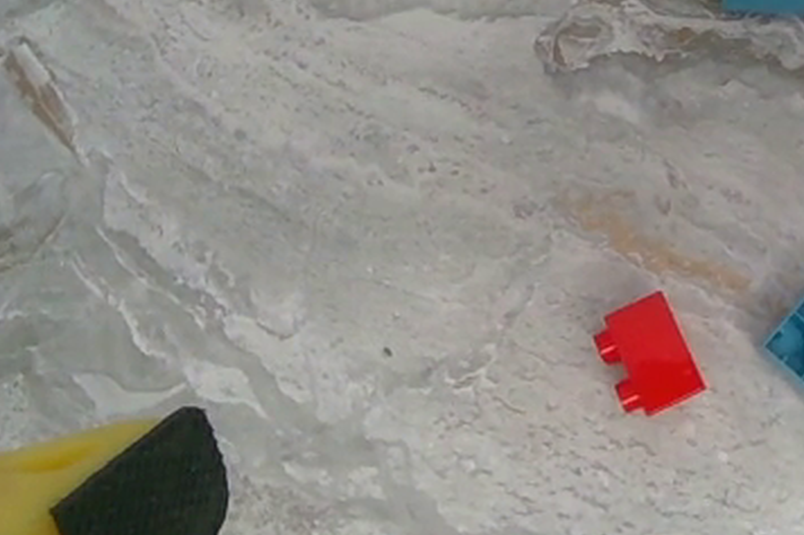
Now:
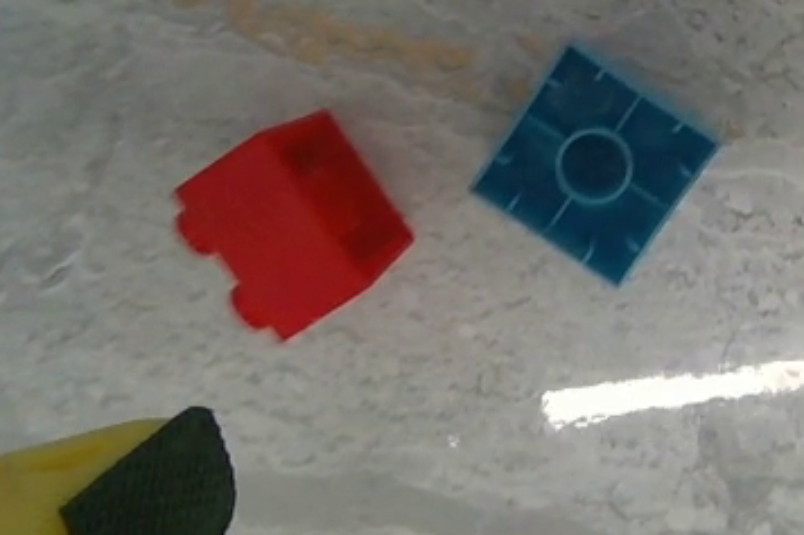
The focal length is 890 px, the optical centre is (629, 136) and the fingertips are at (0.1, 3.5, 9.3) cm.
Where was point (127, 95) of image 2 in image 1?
[541, 276]
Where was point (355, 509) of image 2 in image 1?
out of view
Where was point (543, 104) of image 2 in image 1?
out of view
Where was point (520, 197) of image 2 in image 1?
[789, 356]
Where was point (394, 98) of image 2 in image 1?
[701, 300]
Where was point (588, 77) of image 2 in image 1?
out of view
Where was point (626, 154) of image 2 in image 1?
out of view
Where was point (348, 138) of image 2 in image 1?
[674, 318]
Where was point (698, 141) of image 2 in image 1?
out of view
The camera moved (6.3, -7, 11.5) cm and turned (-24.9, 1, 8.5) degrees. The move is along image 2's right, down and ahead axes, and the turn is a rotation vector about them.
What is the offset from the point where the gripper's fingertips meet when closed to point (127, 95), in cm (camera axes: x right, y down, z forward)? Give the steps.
Match in image 1: (541, 276)
Lens distortion: small
Without the rotation = (541, 276) rotated by (24.9, -1, -8.5) degrees = (515, -104)
Shift in x = 515 - 127 = 388 px
Pixels from centre = 515 - 629 = -114 px
Depth = (focal length * move right - pixels from centre * move ahead) / shift = (890 * 6.3 - (-114) * 11.5) / 388 = (5607 - (-1311)) / 388 = 6918 / 388 = 17.8 cm
Right of the camera: about -10.2 cm
Down from the camera: about -0.8 cm
Offset = (right, down, depth) - fingertips = (-10.2, -0.8, 17.8) - (0.1, 3.5, 9.3) = (-10.3, -4.3, 8.5) cm
Would the fingertips close on that exact spot? no
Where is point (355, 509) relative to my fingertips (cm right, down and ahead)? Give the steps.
Match in image 1: out of view, so can't triangulate
Depth by eye: about 18.8 cm
Right of the camera = (x - centre x) * depth / focal length = (355 - 629) * 18.8 / 890 = -5.8 cm
Down from the camera = (y - centre y) * depth / focal length = (509 - 136) * 18.8 / 890 = 7.9 cm
Offset = (right, down, depth) - fingertips = (-5.8, 7.9, 18.8) - (0.1, 3.5, 9.3) = (-5.9, 4.4, 9.5) cm
Would the fingertips close on that exact spot? no
